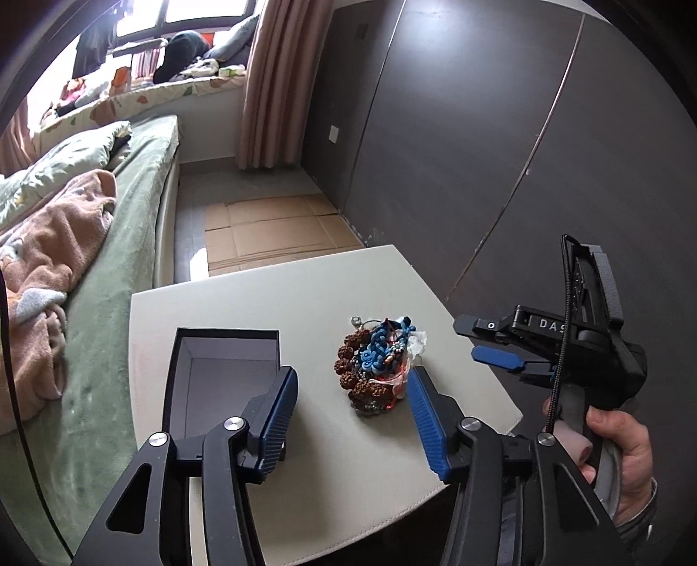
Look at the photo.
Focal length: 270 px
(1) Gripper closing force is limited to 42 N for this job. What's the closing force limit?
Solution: 42 N
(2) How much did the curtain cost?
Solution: I can't tell the curtain's price from a photo.
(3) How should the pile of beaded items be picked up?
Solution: Grip it gently and lift slowly, since the strands may be tangled and could snag.
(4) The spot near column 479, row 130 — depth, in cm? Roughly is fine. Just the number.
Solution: 56
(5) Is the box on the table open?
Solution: Yes, the box on the table is open at the top.
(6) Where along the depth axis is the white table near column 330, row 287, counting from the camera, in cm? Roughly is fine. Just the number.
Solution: 38
